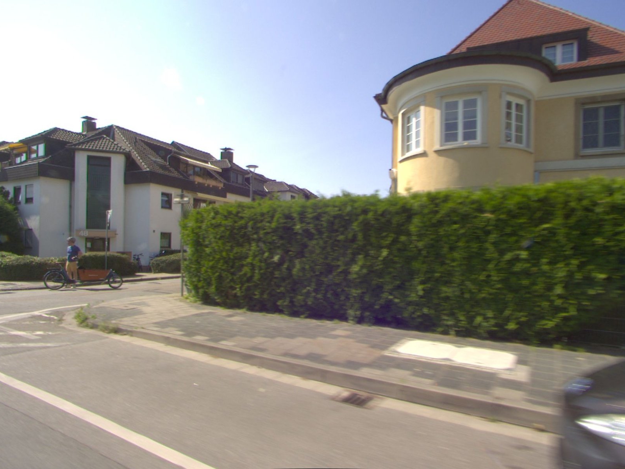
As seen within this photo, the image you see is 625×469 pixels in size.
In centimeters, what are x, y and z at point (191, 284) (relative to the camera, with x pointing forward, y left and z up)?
(996, 312, -124)

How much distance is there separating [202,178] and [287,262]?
81.9 ft

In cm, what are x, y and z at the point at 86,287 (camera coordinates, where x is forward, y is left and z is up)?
(1392, 813, -186)

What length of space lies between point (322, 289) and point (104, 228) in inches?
903

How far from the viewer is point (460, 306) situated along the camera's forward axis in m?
6.42

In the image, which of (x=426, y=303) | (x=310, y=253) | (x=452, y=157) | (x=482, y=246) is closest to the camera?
(x=482, y=246)

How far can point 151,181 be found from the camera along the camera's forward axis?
88.8 feet

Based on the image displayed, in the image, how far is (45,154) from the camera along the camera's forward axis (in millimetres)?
26391

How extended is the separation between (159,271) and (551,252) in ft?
64.2

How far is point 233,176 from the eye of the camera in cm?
3854

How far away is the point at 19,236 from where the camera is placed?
2358 centimetres

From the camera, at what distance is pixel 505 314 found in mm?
6072

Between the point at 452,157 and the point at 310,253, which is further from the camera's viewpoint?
the point at 452,157

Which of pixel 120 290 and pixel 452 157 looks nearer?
pixel 452 157

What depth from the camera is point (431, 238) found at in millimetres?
6715

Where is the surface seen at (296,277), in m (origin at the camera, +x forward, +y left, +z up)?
(8.09, 0.33, -0.87)

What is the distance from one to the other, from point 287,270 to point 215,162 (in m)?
31.4

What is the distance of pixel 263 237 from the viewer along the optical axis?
863 cm

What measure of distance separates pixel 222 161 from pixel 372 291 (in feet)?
106

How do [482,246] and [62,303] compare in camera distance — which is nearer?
[482,246]

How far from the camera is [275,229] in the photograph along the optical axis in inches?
331

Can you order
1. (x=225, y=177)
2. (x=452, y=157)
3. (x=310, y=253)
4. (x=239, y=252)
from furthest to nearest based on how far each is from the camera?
(x=225, y=177) > (x=452, y=157) > (x=239, y=252) > (x=310, y=253)

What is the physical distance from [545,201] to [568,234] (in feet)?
1.92
